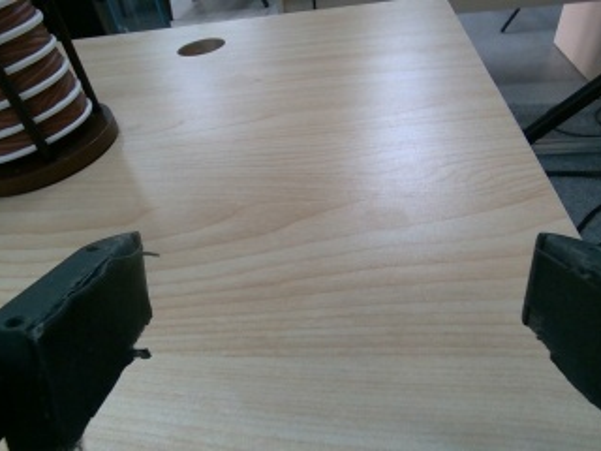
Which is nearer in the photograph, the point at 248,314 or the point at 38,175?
the point at 248,314

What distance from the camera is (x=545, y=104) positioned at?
4.902 ft

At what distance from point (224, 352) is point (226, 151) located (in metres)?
0.141

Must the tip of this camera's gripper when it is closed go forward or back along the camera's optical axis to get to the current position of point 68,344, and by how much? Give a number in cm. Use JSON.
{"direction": "back", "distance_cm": 4.9}

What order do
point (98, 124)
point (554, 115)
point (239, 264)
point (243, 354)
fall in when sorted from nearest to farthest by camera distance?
point (243, 354) < point (239, 264) < point (98, 124) < point (554, 115)

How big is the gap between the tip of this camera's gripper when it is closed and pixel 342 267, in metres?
0.058

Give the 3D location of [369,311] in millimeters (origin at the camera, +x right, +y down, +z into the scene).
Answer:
(25, 32, 151)

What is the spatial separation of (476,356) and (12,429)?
0.124 m

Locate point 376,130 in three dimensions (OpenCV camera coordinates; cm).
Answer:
(4.6, -5.7, 24.6)

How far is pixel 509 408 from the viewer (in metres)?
0.119

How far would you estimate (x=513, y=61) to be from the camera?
179.7 cm

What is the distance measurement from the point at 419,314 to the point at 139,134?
230 millimetres

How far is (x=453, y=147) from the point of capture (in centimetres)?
22.3

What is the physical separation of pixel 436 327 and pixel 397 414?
0.034 metres

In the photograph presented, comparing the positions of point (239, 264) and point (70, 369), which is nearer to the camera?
point (70, 369)

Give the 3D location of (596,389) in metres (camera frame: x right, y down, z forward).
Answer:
(0.052, 0.029, 0.071)

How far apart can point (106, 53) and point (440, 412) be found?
0.481 metres

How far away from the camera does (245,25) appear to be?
0.454 metres

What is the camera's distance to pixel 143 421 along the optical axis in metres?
0.132

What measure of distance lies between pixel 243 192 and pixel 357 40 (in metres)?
0.228

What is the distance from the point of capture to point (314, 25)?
0.420 metres

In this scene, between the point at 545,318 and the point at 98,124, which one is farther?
the point at 98,124

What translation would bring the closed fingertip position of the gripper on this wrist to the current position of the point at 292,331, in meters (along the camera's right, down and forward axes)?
(-0.012, 0.032, 0.037)

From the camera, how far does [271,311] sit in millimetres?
157

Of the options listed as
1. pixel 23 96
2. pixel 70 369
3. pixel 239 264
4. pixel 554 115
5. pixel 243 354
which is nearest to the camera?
pixel 70 369

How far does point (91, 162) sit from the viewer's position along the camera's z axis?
0.864 ft

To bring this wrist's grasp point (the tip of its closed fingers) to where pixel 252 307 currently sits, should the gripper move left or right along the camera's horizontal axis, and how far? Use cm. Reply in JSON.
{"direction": "left", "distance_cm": 2.8}
